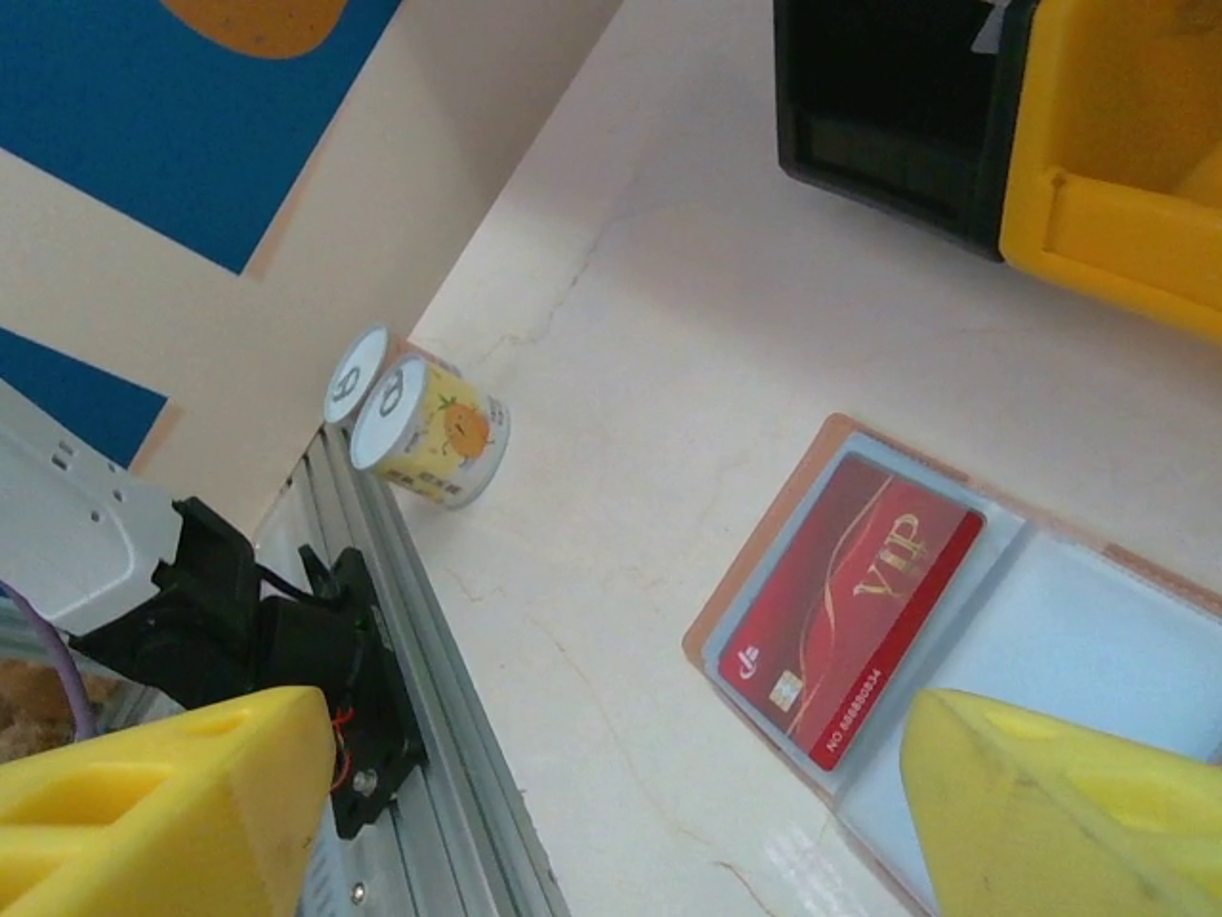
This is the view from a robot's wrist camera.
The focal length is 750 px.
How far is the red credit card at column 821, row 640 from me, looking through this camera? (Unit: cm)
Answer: Depth: 23.1 cm.
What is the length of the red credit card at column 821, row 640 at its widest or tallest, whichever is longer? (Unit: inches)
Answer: Looks like 3.4 in.
